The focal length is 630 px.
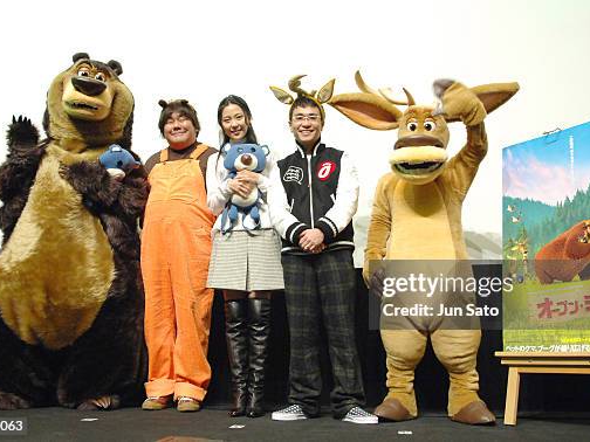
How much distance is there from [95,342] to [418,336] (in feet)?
4.17

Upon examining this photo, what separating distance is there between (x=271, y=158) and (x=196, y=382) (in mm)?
934

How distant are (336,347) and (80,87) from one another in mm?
1476

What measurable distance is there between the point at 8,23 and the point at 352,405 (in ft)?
8.88

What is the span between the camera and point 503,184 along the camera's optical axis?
89.4 inches

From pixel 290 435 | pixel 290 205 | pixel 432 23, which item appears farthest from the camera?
pixel 432 23

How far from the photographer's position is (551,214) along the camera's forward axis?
2165 millimetres

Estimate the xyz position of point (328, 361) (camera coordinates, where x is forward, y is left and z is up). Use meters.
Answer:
(2.66, -0.14, -0.60)

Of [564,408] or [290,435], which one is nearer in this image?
[290,435]

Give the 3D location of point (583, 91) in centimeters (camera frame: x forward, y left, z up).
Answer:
(273, -126, 57)

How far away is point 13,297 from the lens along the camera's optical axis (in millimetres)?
2519

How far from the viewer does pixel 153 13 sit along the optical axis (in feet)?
10.6

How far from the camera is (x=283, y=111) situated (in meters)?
3.03

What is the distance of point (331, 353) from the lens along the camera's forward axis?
227 cm

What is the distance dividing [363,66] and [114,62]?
44.4 inches

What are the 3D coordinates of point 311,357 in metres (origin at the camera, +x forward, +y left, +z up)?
(2.27, -0.06, -0.49)

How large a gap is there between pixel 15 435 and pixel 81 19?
2.20m

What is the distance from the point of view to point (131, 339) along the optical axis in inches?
101

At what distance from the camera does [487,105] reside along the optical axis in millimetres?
2292

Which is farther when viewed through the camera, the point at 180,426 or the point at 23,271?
the point at 23,271

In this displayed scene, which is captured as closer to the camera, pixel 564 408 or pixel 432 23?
pixel 564 408

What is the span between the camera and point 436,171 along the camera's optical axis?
222cm

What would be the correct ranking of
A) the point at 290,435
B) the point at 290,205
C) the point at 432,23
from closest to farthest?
the point at 290,435, the point at 290,205, the point at 432,23
